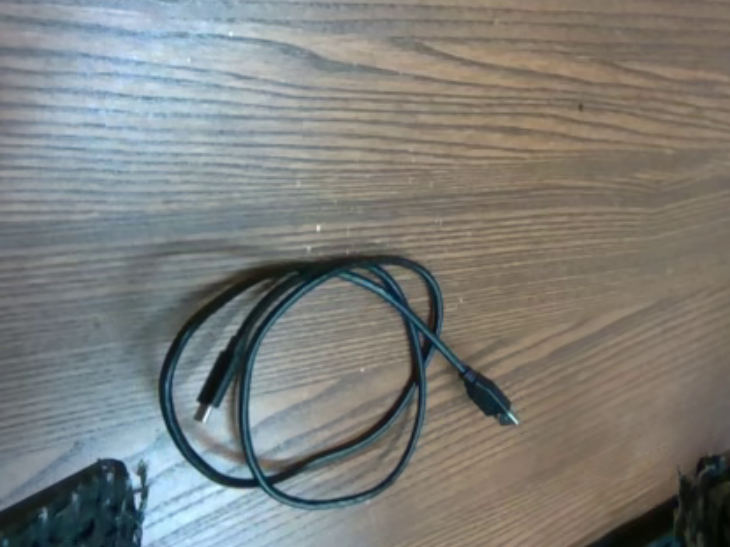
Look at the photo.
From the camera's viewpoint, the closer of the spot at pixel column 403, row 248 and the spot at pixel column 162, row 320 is the spot at pixel column 162, row 320.
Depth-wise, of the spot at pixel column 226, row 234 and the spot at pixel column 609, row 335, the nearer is the spot at pixel column 226, row 234.
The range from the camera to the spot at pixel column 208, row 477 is 265 mm.
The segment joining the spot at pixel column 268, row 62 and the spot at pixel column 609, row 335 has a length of 292 mm.
